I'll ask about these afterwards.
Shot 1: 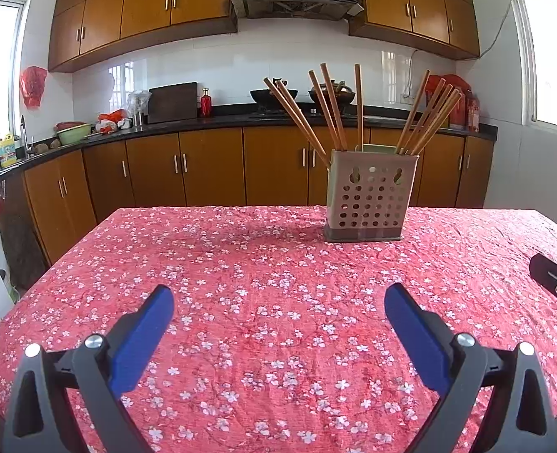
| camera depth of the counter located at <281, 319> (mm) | 258 |
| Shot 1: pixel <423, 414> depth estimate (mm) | 141 |
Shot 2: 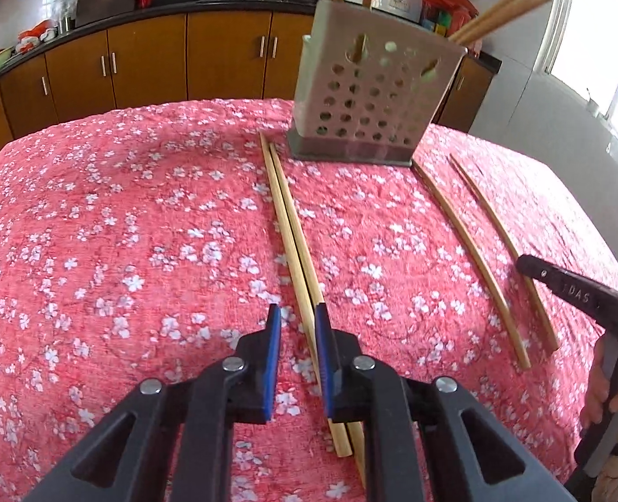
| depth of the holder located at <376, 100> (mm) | 201 |
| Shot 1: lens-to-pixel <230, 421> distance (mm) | 151 |
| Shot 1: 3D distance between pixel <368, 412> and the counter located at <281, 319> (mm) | 133 |
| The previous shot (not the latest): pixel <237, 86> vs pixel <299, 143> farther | pixel <237, 86> |
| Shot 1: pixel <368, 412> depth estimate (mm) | 155 |
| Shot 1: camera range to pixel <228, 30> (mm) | 1497 |
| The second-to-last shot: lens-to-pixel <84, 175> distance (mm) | 1412 |
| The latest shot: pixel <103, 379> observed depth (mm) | 98 |
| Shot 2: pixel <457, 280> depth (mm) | 185 |
